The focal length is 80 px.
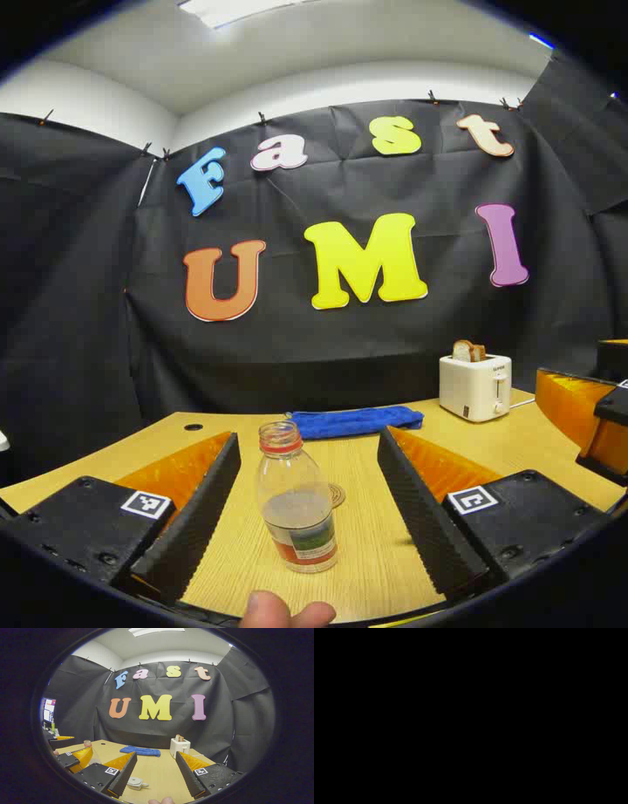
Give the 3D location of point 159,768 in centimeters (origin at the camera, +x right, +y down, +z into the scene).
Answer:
(1.1, 34.8, 37.8)

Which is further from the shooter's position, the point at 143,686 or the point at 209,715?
the point at 143,686

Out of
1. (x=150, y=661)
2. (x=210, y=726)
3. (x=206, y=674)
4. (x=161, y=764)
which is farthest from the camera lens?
(x=150, y=661)

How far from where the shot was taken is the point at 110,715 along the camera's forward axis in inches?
34.51

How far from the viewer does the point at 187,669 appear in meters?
0.832

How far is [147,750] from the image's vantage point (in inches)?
25.91

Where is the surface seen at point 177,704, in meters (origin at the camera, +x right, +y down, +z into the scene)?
(0.199, -0.155, 0.764)

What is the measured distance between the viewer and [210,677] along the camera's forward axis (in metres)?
0.705

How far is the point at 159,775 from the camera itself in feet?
0.991

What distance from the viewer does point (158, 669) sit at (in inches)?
35.79

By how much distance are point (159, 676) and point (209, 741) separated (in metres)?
1.053

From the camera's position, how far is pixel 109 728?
84.1cm

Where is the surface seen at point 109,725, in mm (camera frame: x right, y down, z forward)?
(-612, 95, 840)

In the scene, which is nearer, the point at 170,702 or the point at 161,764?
the point at 161,764

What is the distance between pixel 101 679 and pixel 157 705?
115.5cm

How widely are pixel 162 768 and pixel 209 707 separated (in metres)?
0.748

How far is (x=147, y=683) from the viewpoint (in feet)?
2.889

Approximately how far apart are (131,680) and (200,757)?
1.302m

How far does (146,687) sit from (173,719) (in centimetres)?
53.7

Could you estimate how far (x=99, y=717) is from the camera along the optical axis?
891 millimetres

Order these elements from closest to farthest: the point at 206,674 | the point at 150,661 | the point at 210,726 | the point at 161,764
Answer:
the point at 161,764, the point at 210,726, the point at 206,674, the point at 150,661

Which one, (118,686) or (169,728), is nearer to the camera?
(169,728)

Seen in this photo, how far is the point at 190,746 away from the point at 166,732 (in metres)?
0.315
